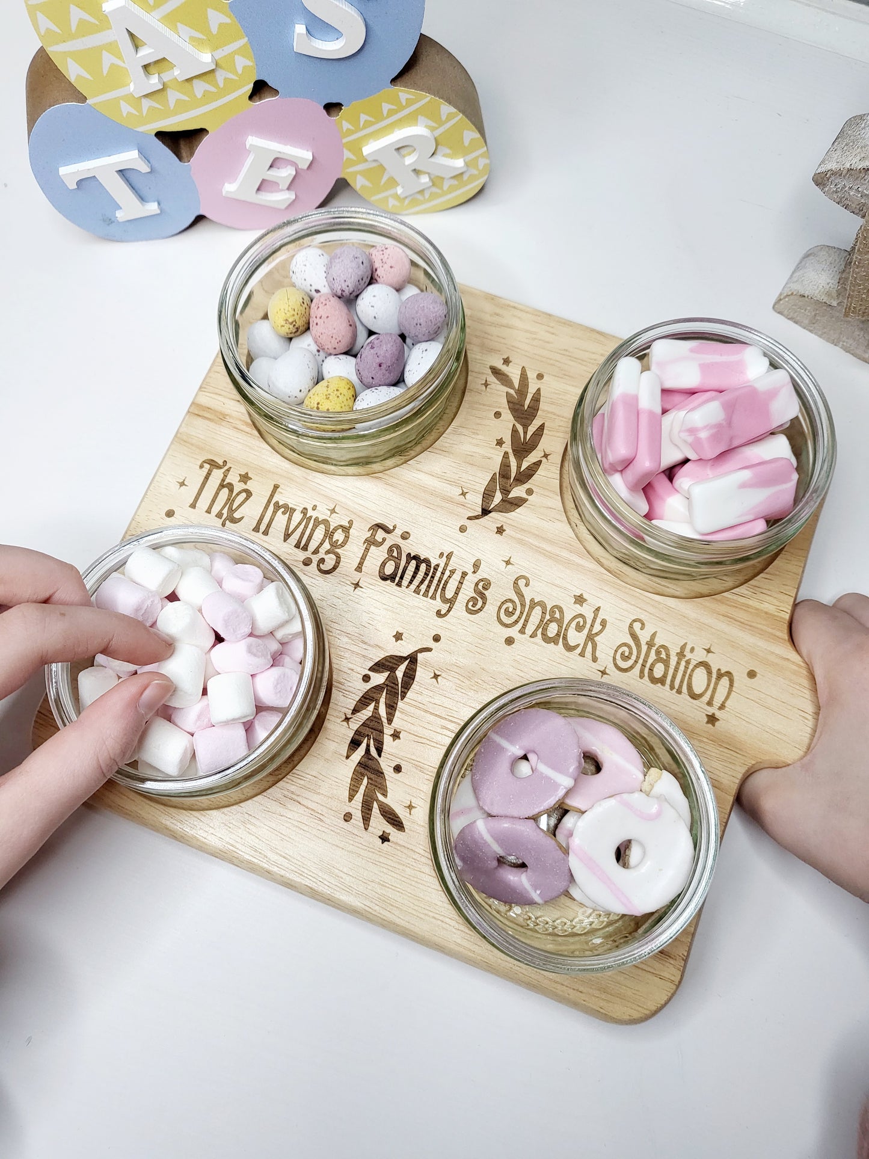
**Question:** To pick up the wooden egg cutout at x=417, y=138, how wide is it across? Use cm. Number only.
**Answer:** 6.0

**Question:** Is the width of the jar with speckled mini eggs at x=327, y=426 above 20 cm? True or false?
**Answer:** false

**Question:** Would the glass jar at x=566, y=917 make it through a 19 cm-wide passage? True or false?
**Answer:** true

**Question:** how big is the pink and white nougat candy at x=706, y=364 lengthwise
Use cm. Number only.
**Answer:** 4.2

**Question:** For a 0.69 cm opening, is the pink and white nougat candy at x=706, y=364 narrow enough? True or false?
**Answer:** false

